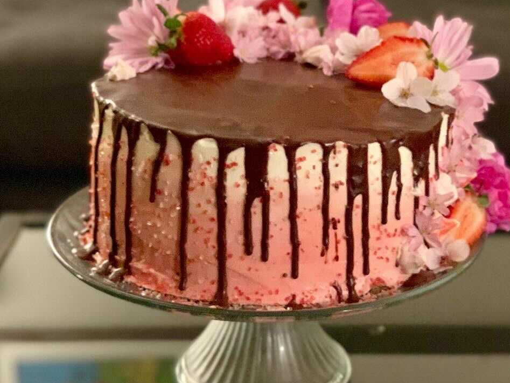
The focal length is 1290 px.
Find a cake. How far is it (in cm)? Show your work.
Position in the image: (289, 150)
Edges: (93, 150), (498, 154)
Size in the image = sqrt((498 - 93)**2 + (154 - 150)**2) = 405 px
Real size ~ 22.0 cm
Depth = focal length * real size / size in the image = 1290 * 22.0 / 405 = 70.1 cm
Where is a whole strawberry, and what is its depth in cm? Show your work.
Position in the image: (196, 40)
Edges: (164, 25), (233, 53)
Size in the image = sqrt((233 - 164)**2 + (53 - 25)**2) = 74 px
Real size ~ 4.4 cm
Depth = focal length * real size / size in the image = 1290 * 4.4 / 74 = 76.7 cm
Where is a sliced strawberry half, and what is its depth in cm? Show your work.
Position in the image: (390, 61)
Edges: (346, 74), (428, 50)
Size in the image = sqrt((428 - 346)**2 + (74 - 50)**2) = 85 px
Real size ~ 4.9 cm
Depth = focal length * real size / size in the image = 1290 * 4.9 / 85 = 74.4 cm
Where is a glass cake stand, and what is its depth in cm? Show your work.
Position in the image: (242, 334)
Edges: (56, 255), (349, 369)
Size in the image = sqrt((349 - 56)**2 + (369 - 255)**2) = 314 px
Real size ~ 18.5 cm
Depth = focal length * real size / size in the image = 1290 * 18.5 / 314 = 76.0 cm
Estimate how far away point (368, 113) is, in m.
0.70
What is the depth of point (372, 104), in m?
0.71
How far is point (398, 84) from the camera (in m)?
0.71
